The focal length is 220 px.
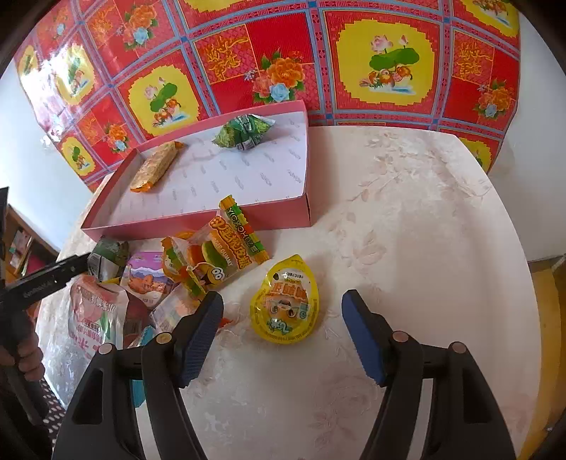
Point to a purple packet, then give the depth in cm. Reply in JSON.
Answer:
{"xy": [149, 276], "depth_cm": 14.3}

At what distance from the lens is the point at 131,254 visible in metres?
0.18

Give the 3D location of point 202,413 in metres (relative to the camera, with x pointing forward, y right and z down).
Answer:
(0.095, -0.051, 0.110)

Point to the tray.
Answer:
[198, 223]

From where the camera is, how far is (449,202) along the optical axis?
0.14m

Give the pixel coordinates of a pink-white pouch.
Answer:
[92,315]

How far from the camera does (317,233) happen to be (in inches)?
6.14

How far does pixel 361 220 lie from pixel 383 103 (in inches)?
6.77

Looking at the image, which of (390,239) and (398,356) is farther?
(390,239)

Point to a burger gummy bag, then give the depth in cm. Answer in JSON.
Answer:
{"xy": [212, 255], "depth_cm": 13.4}

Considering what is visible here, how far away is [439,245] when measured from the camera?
0.406ft

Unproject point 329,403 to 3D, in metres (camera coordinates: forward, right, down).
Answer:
(0.091, 0.025, 0.090)

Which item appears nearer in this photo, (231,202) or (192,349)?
(192,349)

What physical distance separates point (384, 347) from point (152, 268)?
16.2 centimetres

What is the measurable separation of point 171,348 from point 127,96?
0.35 metres

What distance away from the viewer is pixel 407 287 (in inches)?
4.59

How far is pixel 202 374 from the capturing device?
0.11 meters

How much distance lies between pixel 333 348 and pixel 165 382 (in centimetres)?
9.1

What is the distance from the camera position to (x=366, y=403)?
3.37 inches

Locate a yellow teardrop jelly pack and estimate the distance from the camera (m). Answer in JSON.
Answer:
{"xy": [285, 301], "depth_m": 0.112}

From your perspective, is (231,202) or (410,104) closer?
(231,202)

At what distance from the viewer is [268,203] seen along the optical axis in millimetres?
139
